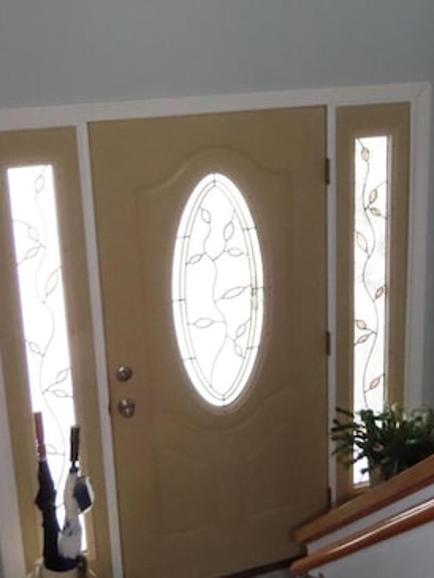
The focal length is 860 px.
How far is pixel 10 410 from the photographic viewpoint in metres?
3.29

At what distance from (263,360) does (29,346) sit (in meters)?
0.91

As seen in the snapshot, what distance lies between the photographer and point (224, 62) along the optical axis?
3026 mm

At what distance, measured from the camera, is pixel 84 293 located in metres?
3.22

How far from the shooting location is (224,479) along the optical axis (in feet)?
12.1

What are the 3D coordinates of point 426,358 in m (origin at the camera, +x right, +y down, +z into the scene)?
(0.91, 0.30, 3.71)

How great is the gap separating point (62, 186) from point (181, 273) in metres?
0.56

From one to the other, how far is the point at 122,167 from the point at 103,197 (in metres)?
0.13

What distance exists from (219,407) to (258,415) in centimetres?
18

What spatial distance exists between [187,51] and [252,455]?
169 centimetres

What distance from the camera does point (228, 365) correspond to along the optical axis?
3.49 m

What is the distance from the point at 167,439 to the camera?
3526mm

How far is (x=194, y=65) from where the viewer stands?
9.86ft

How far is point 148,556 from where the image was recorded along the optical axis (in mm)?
3686

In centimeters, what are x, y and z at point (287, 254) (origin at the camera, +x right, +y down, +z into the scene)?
(28, -14, 338)

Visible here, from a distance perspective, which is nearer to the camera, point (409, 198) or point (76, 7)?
point (76, 7)

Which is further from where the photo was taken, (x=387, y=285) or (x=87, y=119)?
(x=387, y=285)

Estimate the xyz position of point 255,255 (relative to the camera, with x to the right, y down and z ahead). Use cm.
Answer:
(15, -13, 335)

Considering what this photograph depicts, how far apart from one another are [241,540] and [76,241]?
5.02ft

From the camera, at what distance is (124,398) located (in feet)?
11.2
